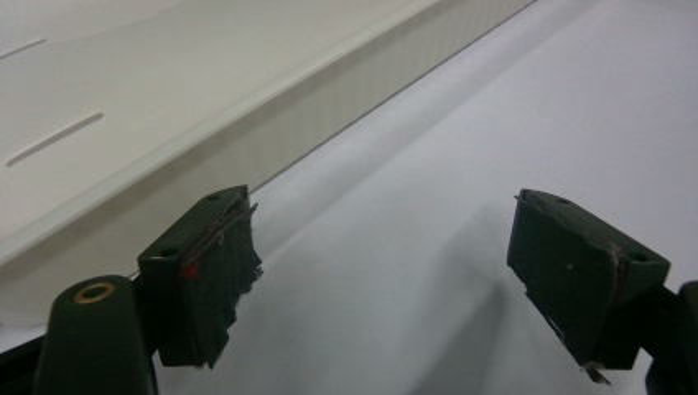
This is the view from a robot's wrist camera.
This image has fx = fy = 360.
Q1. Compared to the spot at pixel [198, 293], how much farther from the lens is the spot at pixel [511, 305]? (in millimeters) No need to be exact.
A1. 43 mm.

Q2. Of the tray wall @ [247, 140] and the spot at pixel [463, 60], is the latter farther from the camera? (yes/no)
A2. yes

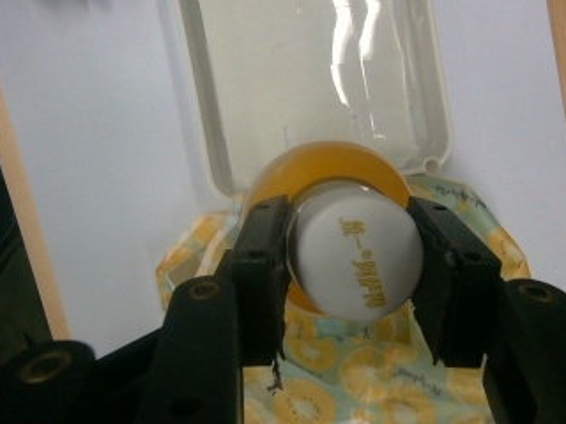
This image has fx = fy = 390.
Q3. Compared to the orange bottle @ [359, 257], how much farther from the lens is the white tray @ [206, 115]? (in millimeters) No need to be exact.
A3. 241 mm.

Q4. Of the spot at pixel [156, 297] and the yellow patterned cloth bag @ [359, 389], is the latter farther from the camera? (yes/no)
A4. no

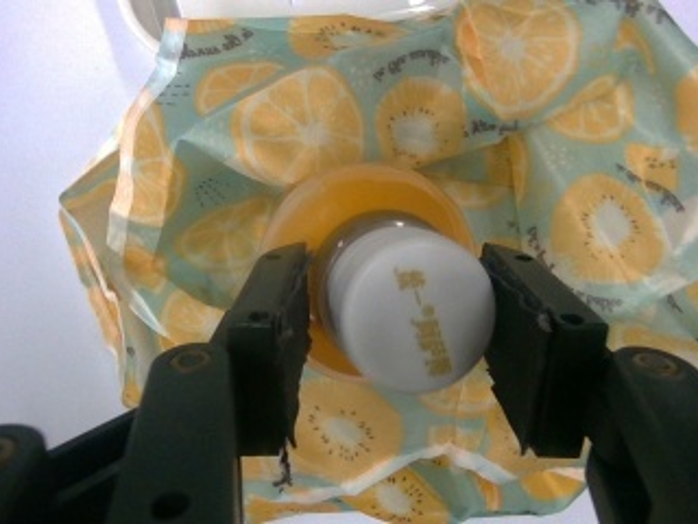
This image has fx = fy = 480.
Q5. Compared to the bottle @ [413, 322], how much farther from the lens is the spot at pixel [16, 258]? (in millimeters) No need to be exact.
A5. 138 mm.

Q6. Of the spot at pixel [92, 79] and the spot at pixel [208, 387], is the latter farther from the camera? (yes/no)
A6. no

